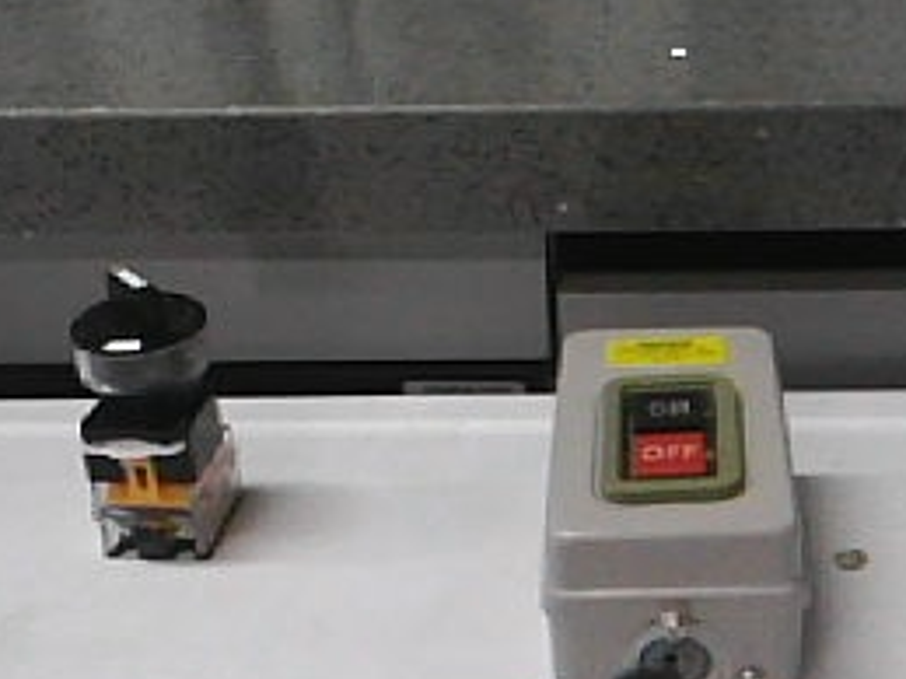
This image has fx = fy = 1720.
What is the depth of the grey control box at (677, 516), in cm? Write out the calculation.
True span ≈ 5.6 cm
Edge pixels: (547, 516), (799, 516)
Span in pixels = 799 - 547 = 252 px
Depth = focal length · true span / span in pixels = 1720 · 5.6 / 252 = 38.2 cm
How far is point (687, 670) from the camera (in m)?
0.389
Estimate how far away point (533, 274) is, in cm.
52.6
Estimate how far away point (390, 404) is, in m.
0.532
